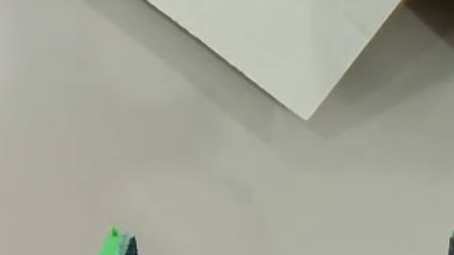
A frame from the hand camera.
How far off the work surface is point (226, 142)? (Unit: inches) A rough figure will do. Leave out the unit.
0
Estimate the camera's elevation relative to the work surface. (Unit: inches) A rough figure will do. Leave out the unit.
15
